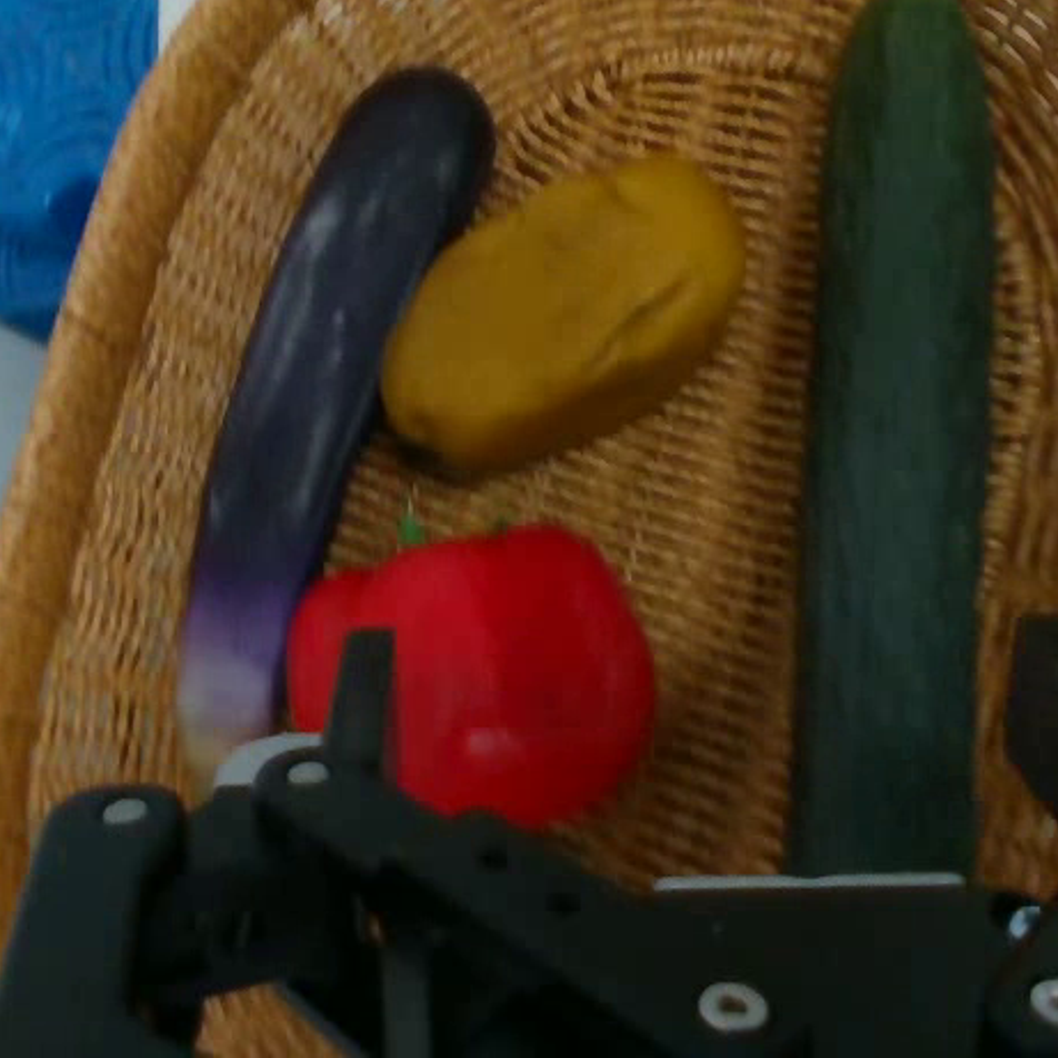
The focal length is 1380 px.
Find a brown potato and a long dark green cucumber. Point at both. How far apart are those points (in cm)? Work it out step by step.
Brown potato: pixel (563, 308), depth ≈ 30.8 cm
Long dark green cucumber: pixel (896, 416), depth ≈ 28.5 cm
Offset across the image ≈ 7.1 cm
Depth offset = 30.8 − 28.5 = 2.3 cm
Total distance = √(offset across the image² + depth offset²) = √(7.1² + 2.3²) = 7.5 cm
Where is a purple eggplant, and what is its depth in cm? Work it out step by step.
Pixel: (324, 395)
Edges: (188, 720), (439, 69)
Span in pixels = √((439 − 188)² + (720 − 69)²) = 698 px
True span ≈ 17.7 cm
Depth = focal length × true span / span in pixels = 1380 × 17.7 / 698 = 35.0 cm
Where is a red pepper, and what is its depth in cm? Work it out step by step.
Pixel: (480, 666)
Edges: (293, 720), (649, 654)
Span in pixels = √((649 − 293)² + (720 − 654)²) = 362 px
True span ≈ 8.6 cm
Depth = focal length × true span / span in pixels = 1380 × 8.6 / 362 = 32.8 cm
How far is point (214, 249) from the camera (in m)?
0.367
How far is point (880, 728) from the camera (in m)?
0.265
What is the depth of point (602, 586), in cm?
31.8
